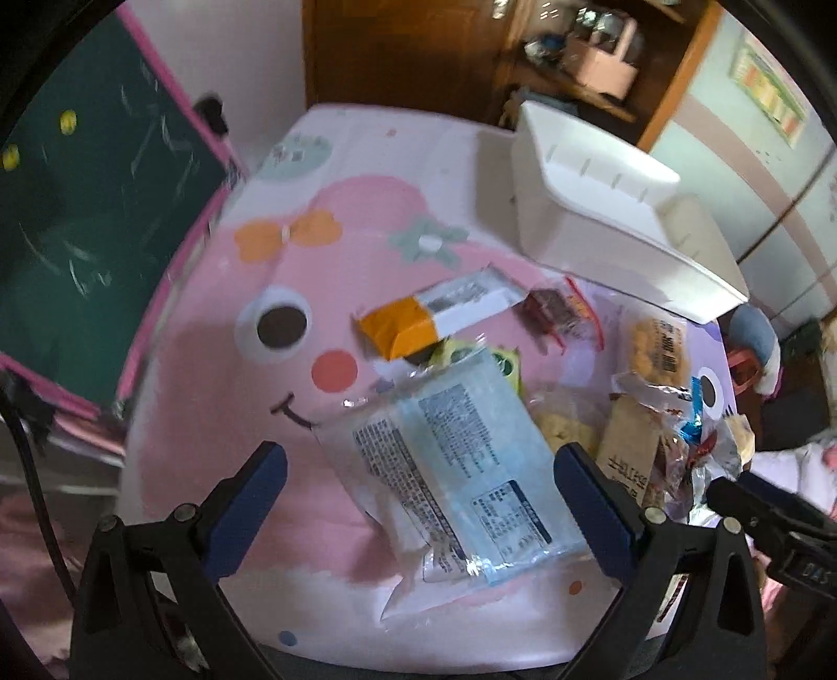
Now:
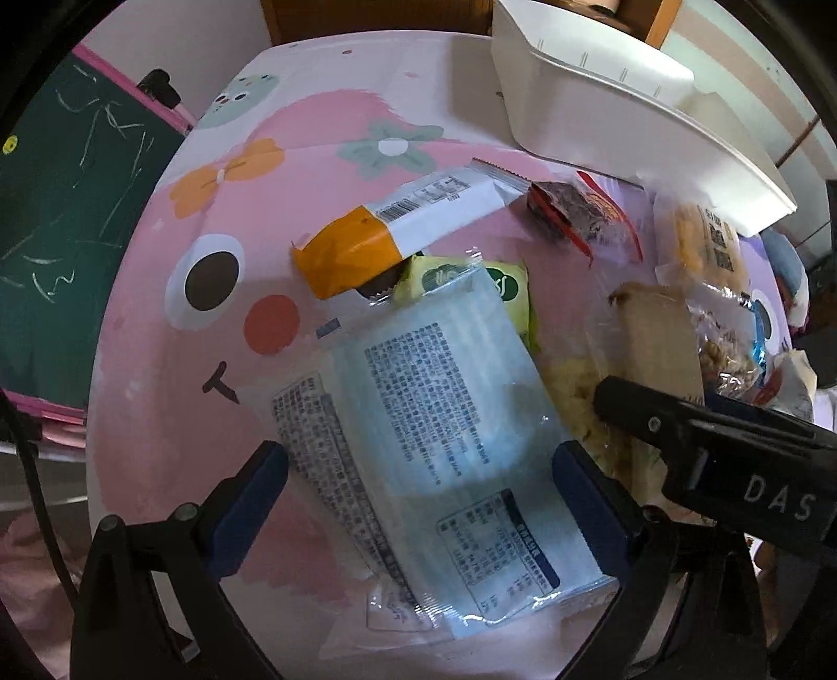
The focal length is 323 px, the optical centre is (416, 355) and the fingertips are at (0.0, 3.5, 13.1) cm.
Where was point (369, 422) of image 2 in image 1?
[425, 443]
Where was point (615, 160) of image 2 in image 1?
[596, 269]
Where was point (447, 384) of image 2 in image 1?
[470, 419]
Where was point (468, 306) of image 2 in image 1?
[480, 373]
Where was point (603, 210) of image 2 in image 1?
[578, 310]
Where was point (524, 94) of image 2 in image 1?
[534, 216]
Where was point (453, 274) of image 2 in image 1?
[470, 352]
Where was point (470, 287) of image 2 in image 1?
[480, 360]
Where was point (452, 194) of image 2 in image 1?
[476, 298]
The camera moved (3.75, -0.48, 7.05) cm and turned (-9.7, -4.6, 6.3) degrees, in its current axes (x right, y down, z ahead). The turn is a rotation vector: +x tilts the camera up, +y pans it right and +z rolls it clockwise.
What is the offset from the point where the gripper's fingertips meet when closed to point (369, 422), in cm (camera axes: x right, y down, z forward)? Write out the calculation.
Same point in image 1: (425, 443)
Lens distortion: small
With the camera's turn undone = (425, 443) rotated by (9.7, 4.6, -6.3) degrees = (457, 384)
Shift in x = 457 - 369 = 88 px
Pixels from centre = 457 - 416 = 41 px
Depth = (focal length × move right - pixels from centre × move ahead) / shift = (323 × 3.75 - 41 × 7.05) / 88 = (1211.25 - 289.05) / 88 = 922.2 / 88 = 10.5 cm
Right of the camera = (x - centre x) × depth / focal length = (369 - 416) × 10.5 / 323 = -1.5 cm
Down from the camera = (y - centre y) × depth / focal length = (422 - 355) × 10.5 / 323 = 2.2 cm
From the fingertips = (right, down, depth) - fingertips = (-1.5, 2.2, 10.5) - (0.0, 3.5, 13.1) = (-1.5, -1.3, -2.6) cm
Between the fingers? no
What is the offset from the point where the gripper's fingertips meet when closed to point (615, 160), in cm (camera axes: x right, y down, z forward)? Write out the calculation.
Same point in image 1: (596, 269)
Lens distortion: too large to triangulate
Depth ≈ 17.1 cm
Right of the camera ≈ 14.7 cm
Down from the camera ≈ -14.4 cm
From the fingertips = (right, down, depth) - fingertips = (14.7, -14.4, 17.1) - (0.0, 3.5, 13.1) = (14.7, -17.9, 4.0) cm
Between the fingers? no
